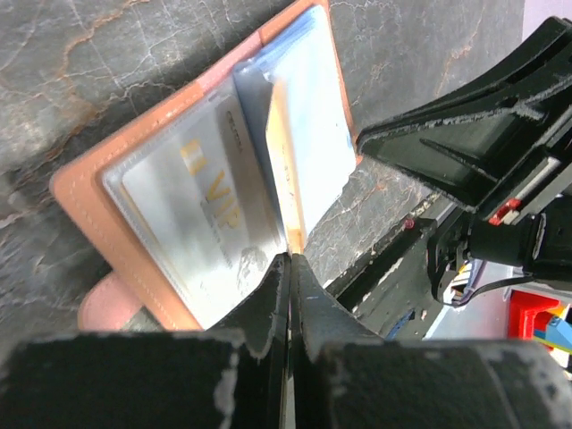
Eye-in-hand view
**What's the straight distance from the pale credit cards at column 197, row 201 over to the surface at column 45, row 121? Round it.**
0.06 meters.

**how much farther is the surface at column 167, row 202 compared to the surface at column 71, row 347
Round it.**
0.11 meters.

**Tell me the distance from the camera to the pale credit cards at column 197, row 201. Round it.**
0.16 meters.

